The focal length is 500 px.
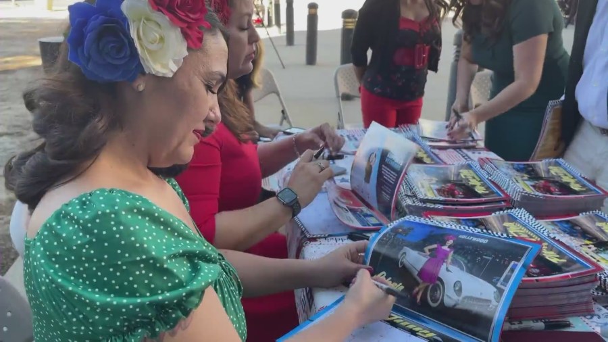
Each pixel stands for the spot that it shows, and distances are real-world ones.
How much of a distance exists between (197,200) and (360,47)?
2.17 metres

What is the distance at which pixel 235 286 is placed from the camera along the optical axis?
3.80 feet

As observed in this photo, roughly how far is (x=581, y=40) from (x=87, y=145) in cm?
202

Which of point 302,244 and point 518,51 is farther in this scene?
point 518,51

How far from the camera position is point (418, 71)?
307cm

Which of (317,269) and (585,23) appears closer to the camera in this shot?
(317,269)

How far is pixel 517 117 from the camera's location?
256cm

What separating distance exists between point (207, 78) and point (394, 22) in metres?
2.25

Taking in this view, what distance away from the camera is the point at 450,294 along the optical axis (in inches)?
42.8

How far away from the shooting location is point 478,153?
221cm

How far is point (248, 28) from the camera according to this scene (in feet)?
5.29

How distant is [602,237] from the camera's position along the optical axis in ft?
4.41

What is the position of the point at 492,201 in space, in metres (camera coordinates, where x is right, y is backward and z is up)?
(0.58, -1.54, -0.09)

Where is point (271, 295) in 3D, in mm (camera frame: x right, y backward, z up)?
(-108, -1651, -411)

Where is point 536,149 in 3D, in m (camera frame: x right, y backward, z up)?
(1.02, -2.21, 0.09)

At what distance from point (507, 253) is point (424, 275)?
7.2 inches

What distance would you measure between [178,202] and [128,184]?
0.24m

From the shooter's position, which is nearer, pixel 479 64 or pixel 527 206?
pixel 527 206

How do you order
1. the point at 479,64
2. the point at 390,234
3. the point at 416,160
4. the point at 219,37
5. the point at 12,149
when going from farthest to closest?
1. the point at 12,149
2. the point at 479,64
3. the point at 416,160
4. the point at 390,234
5. the point at 219,37

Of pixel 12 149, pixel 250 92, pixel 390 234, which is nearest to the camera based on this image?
pixel 390 234

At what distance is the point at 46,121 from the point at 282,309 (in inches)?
39.3

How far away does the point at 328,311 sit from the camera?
3.79 ft

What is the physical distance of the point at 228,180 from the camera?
5.36ft
